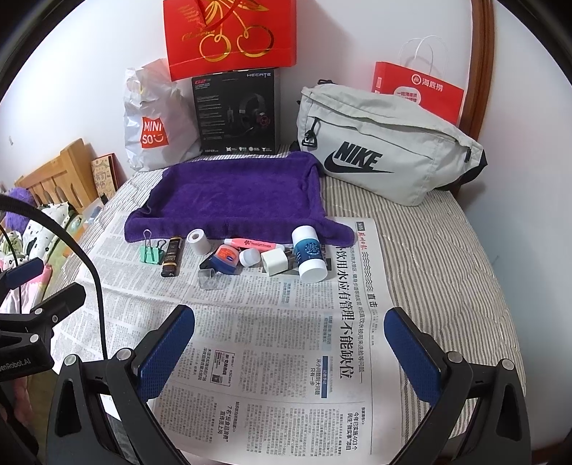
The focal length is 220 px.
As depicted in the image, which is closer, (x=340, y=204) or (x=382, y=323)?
(x=382, y=323)

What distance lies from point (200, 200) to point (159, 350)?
0.389m

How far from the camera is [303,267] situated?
275 mm

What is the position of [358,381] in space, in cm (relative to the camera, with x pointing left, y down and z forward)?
(-7.8, 16.0, 19.3)

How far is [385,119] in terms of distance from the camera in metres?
0.364

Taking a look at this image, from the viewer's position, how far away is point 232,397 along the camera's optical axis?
18.2 cm

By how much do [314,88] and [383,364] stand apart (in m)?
0.506

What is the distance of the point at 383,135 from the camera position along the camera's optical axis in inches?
14.53

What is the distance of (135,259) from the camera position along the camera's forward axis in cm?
32.0

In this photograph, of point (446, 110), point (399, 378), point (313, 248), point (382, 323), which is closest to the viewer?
point (399, 378)

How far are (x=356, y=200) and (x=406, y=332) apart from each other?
37.1 cm

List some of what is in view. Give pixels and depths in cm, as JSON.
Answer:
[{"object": "white bottle", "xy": [309, 256], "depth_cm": 27.9}]

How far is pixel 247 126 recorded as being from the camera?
0.514 metres

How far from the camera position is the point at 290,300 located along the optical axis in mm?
268

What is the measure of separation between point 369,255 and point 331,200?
14.9cm

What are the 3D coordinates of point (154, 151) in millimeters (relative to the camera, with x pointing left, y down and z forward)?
(346, -217, 489)

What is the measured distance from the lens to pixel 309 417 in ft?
0.550

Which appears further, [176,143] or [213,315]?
[176,143]
